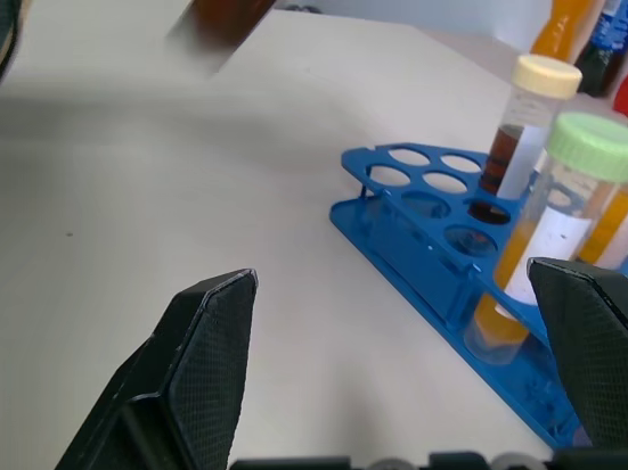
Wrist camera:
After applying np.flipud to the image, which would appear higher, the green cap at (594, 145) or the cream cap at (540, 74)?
the green cap
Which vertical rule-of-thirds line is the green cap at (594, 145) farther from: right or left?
left
